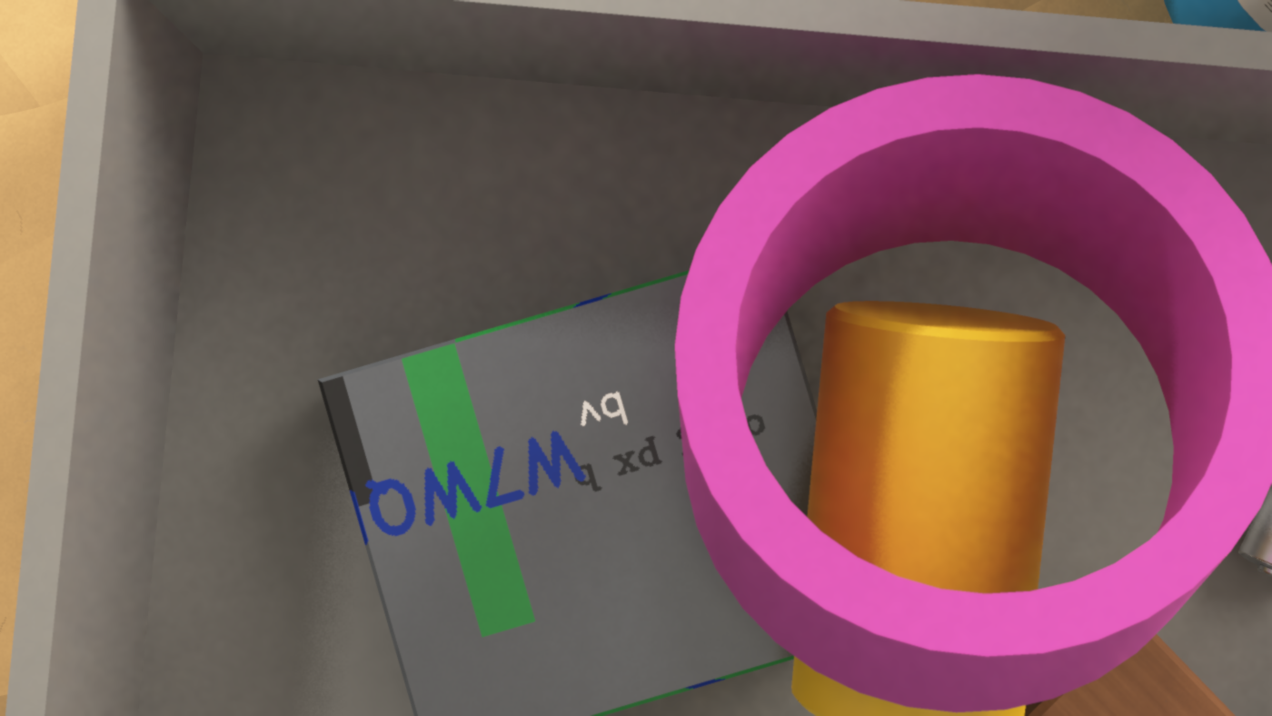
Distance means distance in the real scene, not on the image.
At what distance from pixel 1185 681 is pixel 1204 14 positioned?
0.425 ft

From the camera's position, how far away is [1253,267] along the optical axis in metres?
0.337

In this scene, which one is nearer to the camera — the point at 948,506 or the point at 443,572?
the point at 948,506

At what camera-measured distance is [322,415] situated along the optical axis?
17.28 inches

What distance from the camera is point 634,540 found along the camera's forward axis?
0.411 metres

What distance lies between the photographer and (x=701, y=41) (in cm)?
38.7

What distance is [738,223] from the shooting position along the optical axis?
1.128ft

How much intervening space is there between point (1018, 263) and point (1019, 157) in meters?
0.088

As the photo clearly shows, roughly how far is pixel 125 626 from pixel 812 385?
0.143 metres

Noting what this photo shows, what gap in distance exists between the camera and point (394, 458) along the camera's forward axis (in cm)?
41.2

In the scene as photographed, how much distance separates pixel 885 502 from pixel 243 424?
14.1cm

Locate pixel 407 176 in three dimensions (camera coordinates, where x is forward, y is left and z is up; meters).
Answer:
(0.442, 0.046, 0.037)

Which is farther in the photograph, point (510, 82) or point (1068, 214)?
point (510, 82)

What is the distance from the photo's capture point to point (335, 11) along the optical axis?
389mm

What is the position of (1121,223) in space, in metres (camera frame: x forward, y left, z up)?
(0.358, -0.080, 0.022)

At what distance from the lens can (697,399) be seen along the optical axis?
1.097 feet

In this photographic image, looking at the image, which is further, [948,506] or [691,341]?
[948,506]
